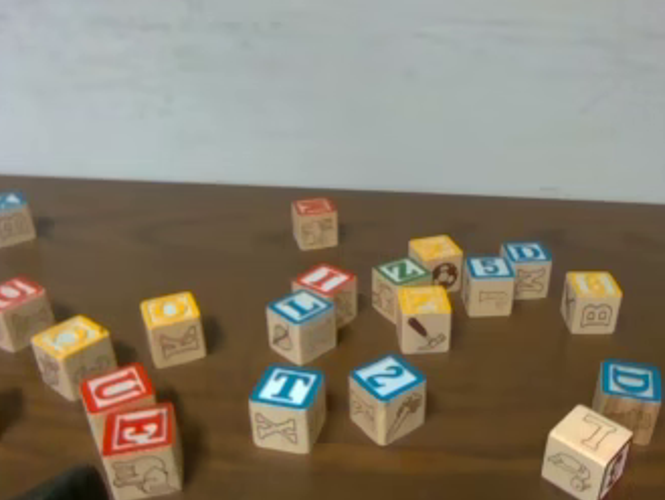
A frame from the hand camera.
how far is it point (x=542, y=288) to point (x=124, y=399)
[millimeters] Tell me briefly.
roughly 279 mm
For this image, determine the depth of point (x=231, y=337). [millimeters] Tell me briefly.
Roughly 426 mm from the viewpoint.
How far off is point (x=57, y=69) from whoever took this picture in millimeters? Tell me briefly.
Somewhere near 623 mm.
Tell me the distance between the camera and point (x=124, y=399). [millimeters] Tell me briefly.
About 330 mm from the camera.
Of point (x=154, y=229) and point (x=504, y=496), which sits deeper in the scene? Tell me briefly.
Point (x=154, y=229) is further away.
